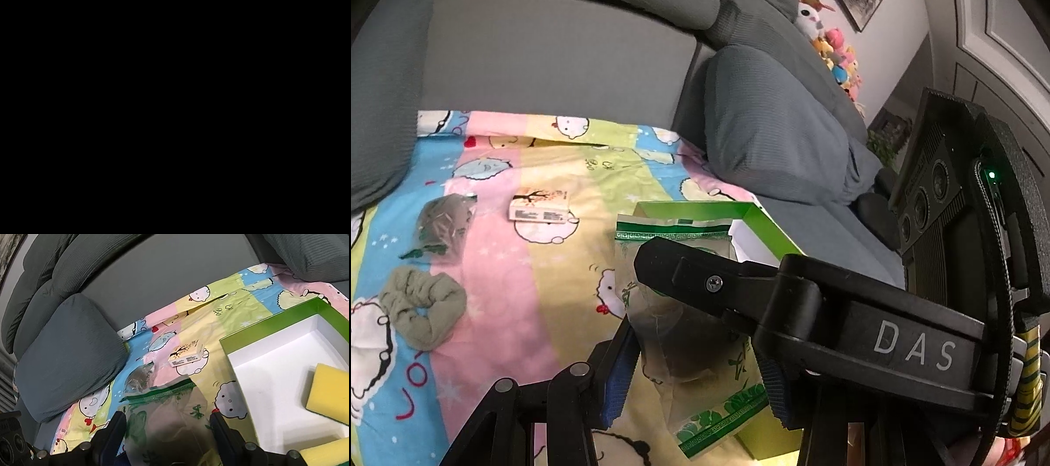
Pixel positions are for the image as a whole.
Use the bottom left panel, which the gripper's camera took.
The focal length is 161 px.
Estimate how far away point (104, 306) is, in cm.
55.6
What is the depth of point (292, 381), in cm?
18.7
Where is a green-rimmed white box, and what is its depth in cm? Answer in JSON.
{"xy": [272, 365], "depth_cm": 22.2}
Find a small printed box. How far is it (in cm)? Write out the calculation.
Location: (186, 355)
Opposite edges: (168, 360), (203, 348)
Apparent size = √((203 − 168)² + (360 − 348)²) = 37 px
Physical size ≈ 8.2 cm
Depth = focal length × physical size / apparent size = 161 × 8.2 / 37 = 35.7 cm
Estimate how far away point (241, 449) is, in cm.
6.9
